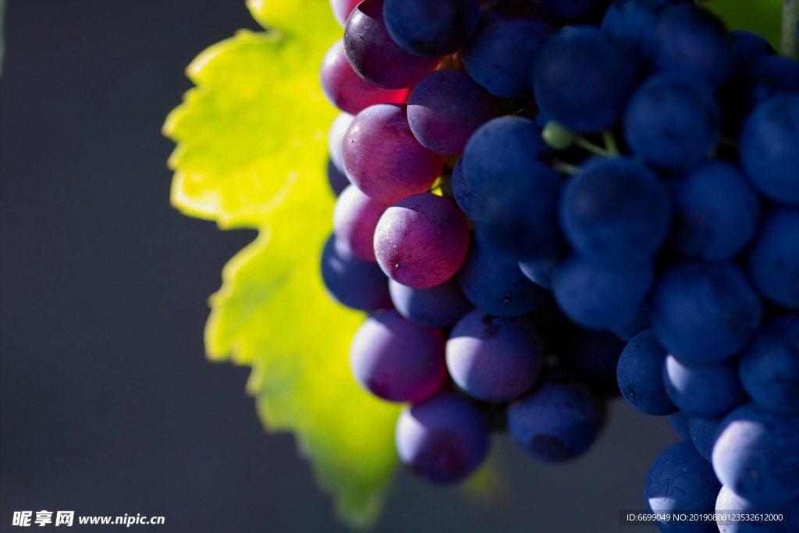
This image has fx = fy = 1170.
Question: will need to grip the grape seen at <615, 211>, how wide is it
Tell me briefly.
Answer: Just about 1.5 centimeters.

